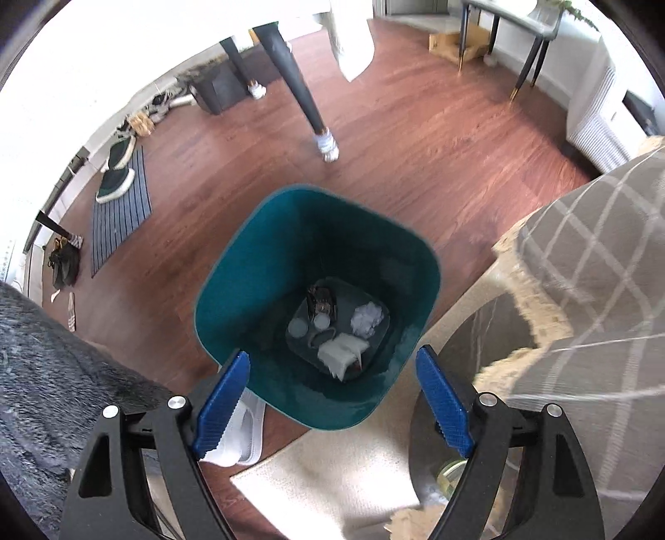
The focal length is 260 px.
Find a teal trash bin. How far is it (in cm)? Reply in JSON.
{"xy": [233, 291], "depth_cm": 31.3}
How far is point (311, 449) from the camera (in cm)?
44.0
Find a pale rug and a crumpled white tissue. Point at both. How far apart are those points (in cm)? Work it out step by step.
Pale rug: pixel (333, 478), depth ≈ 41.5 cm
Crumpled white tissue: pixel (367, 318), depth ≈ 47.7 cm
Offset across the image ≈ 34.7 cm
Depth offset = 47.7 - 41.5 = 6.2 cm
Straight-line distance = √(offset across the image² + depth offset²) = √(34.7² + 6.2²) = 35.2 cm
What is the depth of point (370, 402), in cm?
22.9
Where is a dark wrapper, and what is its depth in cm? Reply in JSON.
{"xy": [320, 301], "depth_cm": 49.9}
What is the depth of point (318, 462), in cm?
42.9
